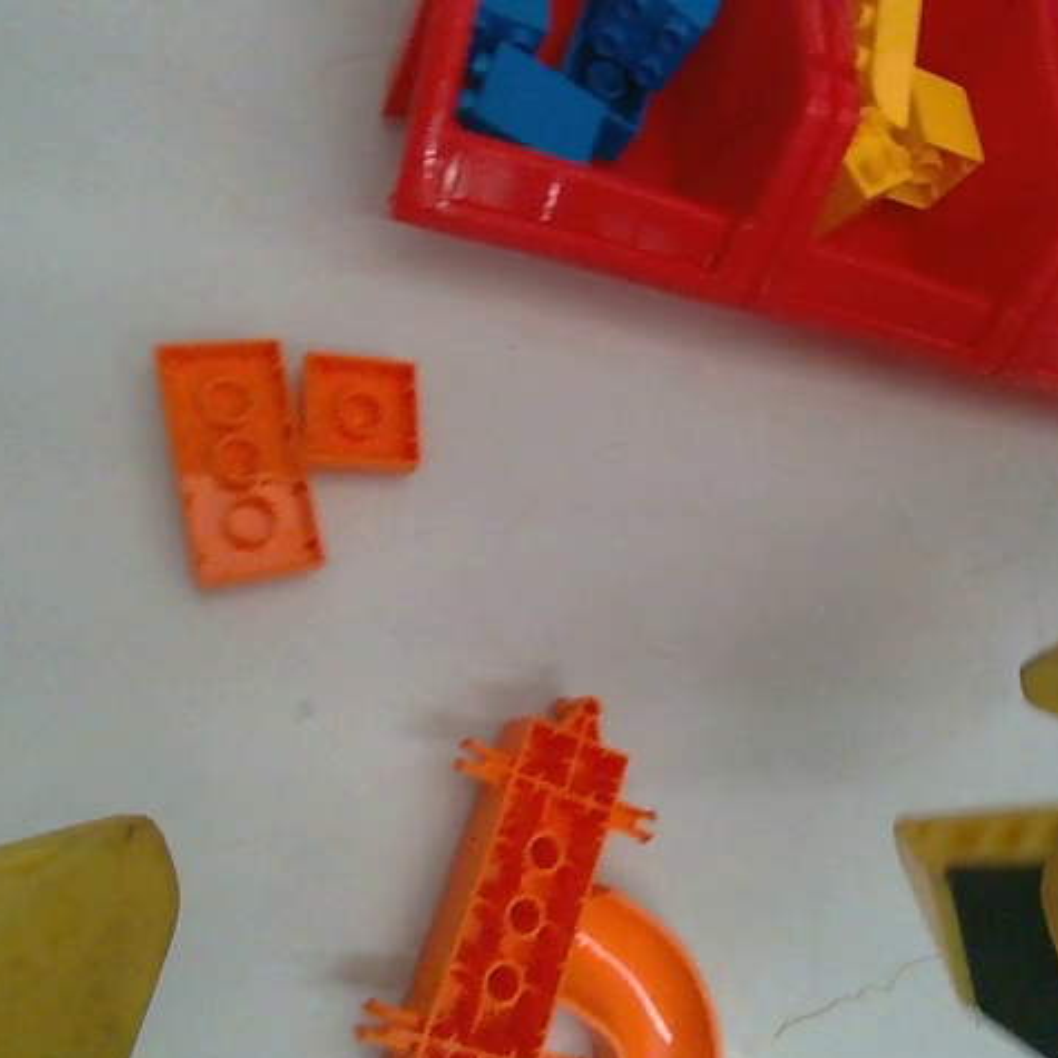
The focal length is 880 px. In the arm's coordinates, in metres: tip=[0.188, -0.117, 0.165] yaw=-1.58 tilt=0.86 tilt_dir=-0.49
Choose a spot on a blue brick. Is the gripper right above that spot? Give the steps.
Blue brick: pixel (520, 101)
Where the gripper would land: (326, 822)
Gap right in the image: about 0.034 m
Gap up in the image: about 0.209 m
Image right, in the arm's axes = (cos(yaw), sin(yaw)) = (cos(-1.58), sin(-1.58)) = (-0.009, -1.000)
Image up, in the arm's axes = (-sin(yaw), cos(yaw)) = (1.000, -0.009)
Move = gap right * image right + gap up * image up = 0.034 * (-0.009, -1.000) + 0.209 * (1.000, -0.009) = (0.209, -0.036) m
Target = tip + move = (0.188, -0.117) + (0.209, -0.036) = (0.397, -0.153) m
Distance to move = sqrt(0.209^2 + (-0.036)^2) = 0.212 m
Lined up (within 0.02 m)? 0.212 >= 0.02, so no
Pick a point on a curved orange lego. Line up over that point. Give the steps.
Curved orange lego: pixel (633, 985)
Where the gripper would land: (326, 822)
Gap right in the image: about 0.083 m
Gap up in the image: about -0.044 m
Image right, in the arm's axes = (cos(yaw), sin(yaw)) = (cos(-1.58), sin(-1.58)) = (-0.009, -1.000)
Image up, in the arm's axes = (-sin(yaw), cos(yaw)) = (1.000, -0.009)
Move = gap right * image right + gap up * image up = 0.083 * (-0.009, -1.000) + (-0.044) * (1.000, -0.009) = (-0.045, -0.083) m
Target = tip + move = (0.188, -0.117) + (-0.045, -0.083) = (0.143, -0.200) m
Distance to move = sqrt((-0.045)^2 + (-0.083)^2) = 0.094 m
Lined up before moving (within 0.02 m)? 0.094 >= 0.02, so no
